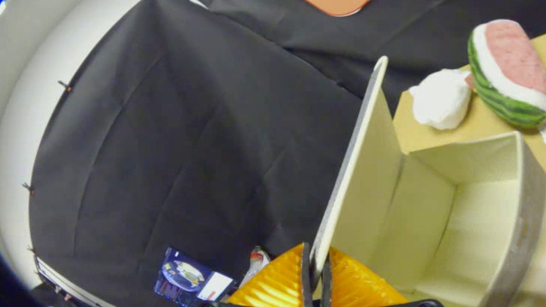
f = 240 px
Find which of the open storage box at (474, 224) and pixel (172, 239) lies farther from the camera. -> Pixel (172, 239).
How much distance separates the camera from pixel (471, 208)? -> 30.9 cm.
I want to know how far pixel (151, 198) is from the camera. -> 99.7 cm.
